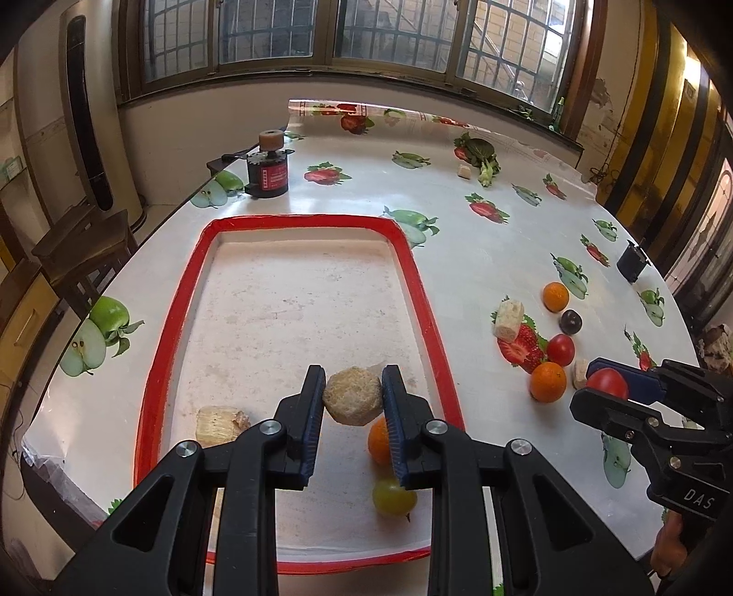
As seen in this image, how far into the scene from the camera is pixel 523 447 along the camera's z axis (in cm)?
6.3

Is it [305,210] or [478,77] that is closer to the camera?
[305,210]

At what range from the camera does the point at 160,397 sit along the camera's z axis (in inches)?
6.10

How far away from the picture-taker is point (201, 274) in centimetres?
25.0

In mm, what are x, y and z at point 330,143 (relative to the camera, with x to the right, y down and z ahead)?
(-46, -332, 529)

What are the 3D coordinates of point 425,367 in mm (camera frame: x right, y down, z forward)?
(58, 53, 215)

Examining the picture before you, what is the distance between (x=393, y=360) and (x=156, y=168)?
6.699 feet

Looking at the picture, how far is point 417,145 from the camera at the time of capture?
22.15 inches

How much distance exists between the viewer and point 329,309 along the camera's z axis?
0.24 metres

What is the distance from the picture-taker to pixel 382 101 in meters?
1.08

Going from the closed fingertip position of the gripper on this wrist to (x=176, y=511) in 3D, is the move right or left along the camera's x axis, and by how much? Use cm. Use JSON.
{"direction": "left", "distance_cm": 3.9}

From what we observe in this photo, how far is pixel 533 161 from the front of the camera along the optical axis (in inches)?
21.61

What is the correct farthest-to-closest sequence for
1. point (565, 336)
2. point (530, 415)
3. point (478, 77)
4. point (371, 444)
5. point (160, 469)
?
point (478, 77) > point (565, 336) > point (530, 415) > point (371, 444) > point (160, 469)

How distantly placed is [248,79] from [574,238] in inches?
59.63

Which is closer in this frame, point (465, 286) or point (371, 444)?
point (371, 444)

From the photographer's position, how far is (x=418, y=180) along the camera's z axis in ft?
1.45

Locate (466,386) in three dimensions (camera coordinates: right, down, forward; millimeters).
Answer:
(93, 69, 209)

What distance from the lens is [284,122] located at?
47.79 inches

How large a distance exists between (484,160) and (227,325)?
0.58 m

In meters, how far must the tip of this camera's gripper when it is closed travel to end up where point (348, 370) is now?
0.01

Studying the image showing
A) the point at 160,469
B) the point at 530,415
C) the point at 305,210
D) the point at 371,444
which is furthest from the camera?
the point at 305,210

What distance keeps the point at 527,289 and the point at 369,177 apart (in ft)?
0.96

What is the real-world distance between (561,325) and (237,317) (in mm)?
335

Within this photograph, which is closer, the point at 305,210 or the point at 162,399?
the point at 162,399

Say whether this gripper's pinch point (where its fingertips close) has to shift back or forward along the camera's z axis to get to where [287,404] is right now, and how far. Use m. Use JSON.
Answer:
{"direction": "back", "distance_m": 0.035}

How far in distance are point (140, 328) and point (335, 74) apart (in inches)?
53.04

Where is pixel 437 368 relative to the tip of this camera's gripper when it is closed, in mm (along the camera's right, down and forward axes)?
(63, 15, 66)
